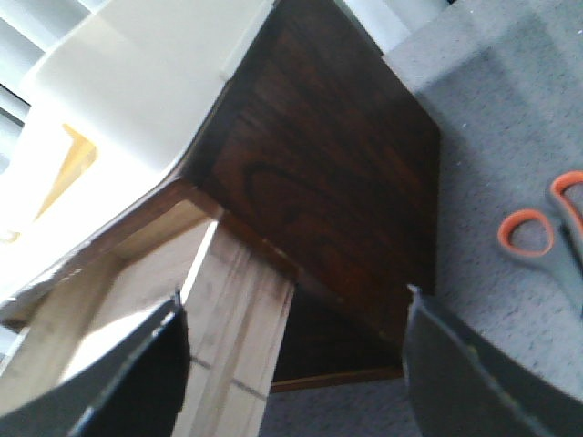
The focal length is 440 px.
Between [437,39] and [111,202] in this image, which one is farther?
[437,39]

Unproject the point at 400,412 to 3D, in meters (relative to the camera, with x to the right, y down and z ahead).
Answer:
(0.068, 0.132, 0.290)

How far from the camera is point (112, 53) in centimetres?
21.4

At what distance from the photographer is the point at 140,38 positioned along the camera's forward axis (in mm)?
228

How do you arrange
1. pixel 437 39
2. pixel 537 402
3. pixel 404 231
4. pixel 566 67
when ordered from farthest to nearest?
1. pixel 437 39
2. pixel 566 67
3. pixel 404 231
4. pixel 537 402

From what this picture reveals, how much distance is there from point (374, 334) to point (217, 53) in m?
0.192

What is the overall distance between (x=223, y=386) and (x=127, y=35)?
173mm

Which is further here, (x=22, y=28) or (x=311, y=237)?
(x=22, y=28)

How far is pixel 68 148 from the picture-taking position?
230 millimetres

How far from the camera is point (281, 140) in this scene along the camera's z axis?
26.2cm

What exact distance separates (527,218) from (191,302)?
23.1cm

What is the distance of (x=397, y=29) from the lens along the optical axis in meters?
0.633

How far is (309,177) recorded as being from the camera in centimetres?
26.7

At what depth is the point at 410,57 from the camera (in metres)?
0.608

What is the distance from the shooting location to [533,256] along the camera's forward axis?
0.277 metres

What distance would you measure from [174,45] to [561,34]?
0.355 meters

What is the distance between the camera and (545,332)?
0.253 m

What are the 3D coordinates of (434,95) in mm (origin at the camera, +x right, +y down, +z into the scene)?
(157, -128, 504)

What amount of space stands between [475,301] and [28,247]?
300 millimetres

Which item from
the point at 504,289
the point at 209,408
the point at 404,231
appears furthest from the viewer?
the point at 404,231

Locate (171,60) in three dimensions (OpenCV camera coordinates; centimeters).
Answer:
(-6.5, -7.8, 23.6)

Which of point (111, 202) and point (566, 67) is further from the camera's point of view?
point (566, 67)

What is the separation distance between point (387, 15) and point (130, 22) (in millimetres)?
477
